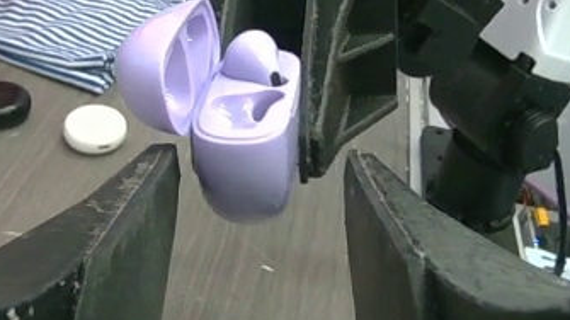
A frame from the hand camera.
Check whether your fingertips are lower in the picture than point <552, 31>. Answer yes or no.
Yes
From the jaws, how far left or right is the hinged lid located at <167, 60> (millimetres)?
Left: 18mm
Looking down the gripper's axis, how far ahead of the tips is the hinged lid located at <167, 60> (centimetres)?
0.7cm
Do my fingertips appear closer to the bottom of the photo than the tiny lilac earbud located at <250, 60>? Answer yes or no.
Yes
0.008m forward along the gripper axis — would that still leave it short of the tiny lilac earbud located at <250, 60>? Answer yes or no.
Yes
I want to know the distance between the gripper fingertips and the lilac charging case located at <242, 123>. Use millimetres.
16mm
